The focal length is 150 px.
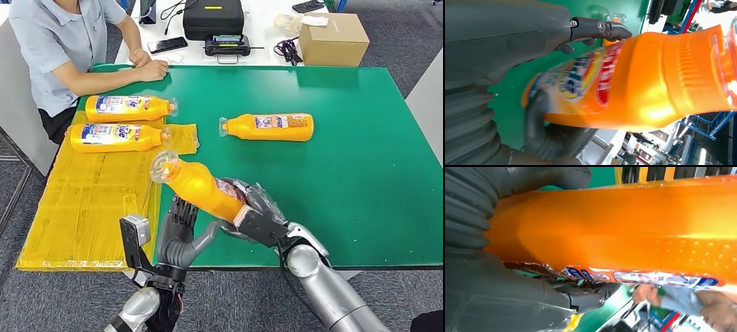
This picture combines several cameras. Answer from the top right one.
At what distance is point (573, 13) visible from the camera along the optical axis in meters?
0.38
